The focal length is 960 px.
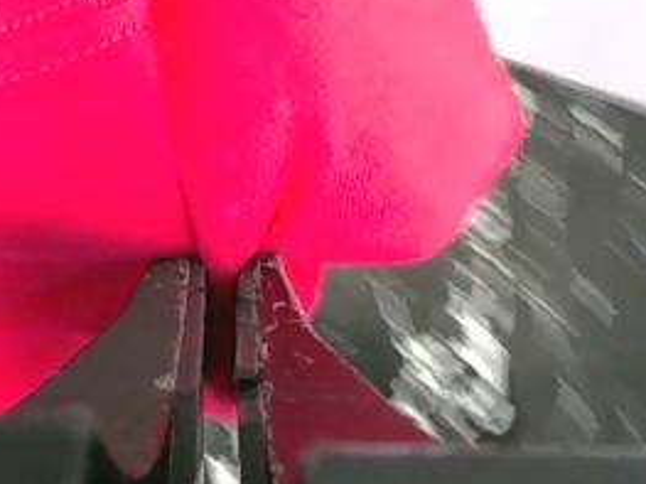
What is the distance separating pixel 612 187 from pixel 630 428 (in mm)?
141

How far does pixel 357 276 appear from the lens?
1.696 feet

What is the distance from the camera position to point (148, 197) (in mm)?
131

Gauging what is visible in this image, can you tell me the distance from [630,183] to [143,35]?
521 millimetres

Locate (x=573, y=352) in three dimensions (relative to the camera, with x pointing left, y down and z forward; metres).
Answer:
(-0.140, 0.061, 0.561)

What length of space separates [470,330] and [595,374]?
0.270ft

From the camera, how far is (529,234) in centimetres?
56.5

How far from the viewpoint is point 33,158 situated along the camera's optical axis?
12.4 cm

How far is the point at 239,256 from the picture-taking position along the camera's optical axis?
0.136 meters

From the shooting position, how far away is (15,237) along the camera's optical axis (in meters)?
0.130

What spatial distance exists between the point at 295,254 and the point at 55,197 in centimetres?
3.5

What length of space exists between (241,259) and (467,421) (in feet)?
1.343

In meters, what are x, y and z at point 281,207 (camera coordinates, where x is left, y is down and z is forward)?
(0.006, -0.005, 0.136)

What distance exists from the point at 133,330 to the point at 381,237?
4.7cm

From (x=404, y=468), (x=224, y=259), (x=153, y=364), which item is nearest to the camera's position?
(x=404, y=468)

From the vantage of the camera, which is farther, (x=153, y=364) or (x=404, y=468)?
(x=153, y=364)

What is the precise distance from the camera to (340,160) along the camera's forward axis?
0.438 ft

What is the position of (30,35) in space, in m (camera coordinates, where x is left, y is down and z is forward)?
(0.037, -0.026, 0.118)

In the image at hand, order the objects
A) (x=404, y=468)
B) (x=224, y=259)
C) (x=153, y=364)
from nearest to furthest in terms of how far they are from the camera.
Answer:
(x=404, y=468), (x=153, y=364), (x=224, y=259)

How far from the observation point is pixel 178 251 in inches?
5.54

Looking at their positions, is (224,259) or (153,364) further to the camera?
(224,259)

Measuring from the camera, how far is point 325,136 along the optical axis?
13.2cm
